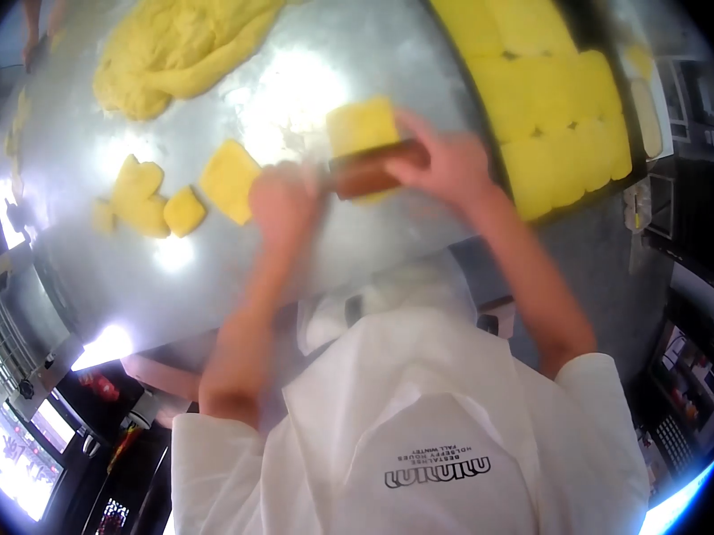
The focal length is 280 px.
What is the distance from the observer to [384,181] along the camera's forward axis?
0.325m

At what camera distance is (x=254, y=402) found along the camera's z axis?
0.987 ft

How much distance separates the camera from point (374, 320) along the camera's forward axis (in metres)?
0.306

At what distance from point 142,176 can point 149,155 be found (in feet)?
0.134

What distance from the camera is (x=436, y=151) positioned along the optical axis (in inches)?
11.71

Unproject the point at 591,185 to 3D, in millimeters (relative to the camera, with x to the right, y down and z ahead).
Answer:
(446, -150, 360)

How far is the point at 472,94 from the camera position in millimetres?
316

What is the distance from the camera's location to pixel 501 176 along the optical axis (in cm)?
34.8

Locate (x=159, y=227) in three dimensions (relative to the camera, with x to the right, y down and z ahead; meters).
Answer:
(-0.363, -0.071, 0.405)

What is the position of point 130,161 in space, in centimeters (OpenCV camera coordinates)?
(-41.5, -19.4, 34.6)

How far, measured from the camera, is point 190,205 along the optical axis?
36.5 cm

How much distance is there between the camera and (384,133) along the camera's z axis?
35.3 cm

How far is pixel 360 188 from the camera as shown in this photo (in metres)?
0.336
